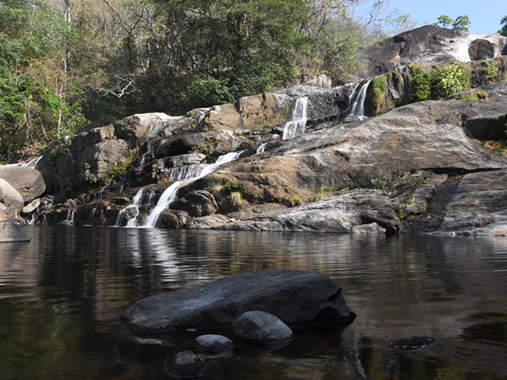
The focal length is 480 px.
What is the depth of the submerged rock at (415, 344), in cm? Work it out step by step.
Edge pixels: (389, 346), (435, 339)
Physical size: about 32.6 cm
Size in pixels = sqrt((435 - 389)^2 + (346 - 339)^2) = 47 px
Distance from the camera = focal length * physical size / size in pixels = 480 * 32.6 / 47 = 332.9 cm
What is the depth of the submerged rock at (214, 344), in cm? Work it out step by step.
Edge pixels: (194, 343), (234, 343)
Physical size: about 27.5 cm
Size in pixels = 234 - 194 = 40 px
Distance from the camera = focal length * physical size / size in pixels = 480 * 27.5 / 40 = 330.0 cm
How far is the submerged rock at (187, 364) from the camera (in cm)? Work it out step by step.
Edge pixels: (164, 364), (206, 364)
Physical size: about 24.5 cm
Size in pixels = 206 - 164 = 42 px
Distance from the camera = focal length * physical size / size in pixels = 480 * 24.5 / 42 = 280.0 cm
